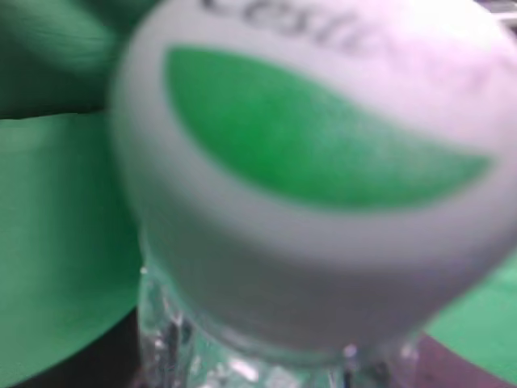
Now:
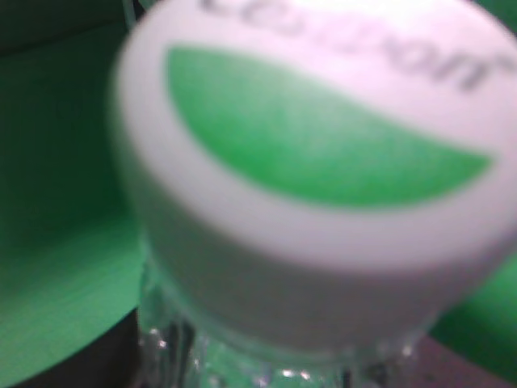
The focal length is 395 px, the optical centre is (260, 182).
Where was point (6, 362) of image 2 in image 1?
out of view
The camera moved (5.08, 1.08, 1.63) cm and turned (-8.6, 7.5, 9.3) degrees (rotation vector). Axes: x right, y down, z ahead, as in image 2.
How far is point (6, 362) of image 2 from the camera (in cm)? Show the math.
Same point in image 1: out of view, so can't triangulate
Depth ≈ 33.0 cm
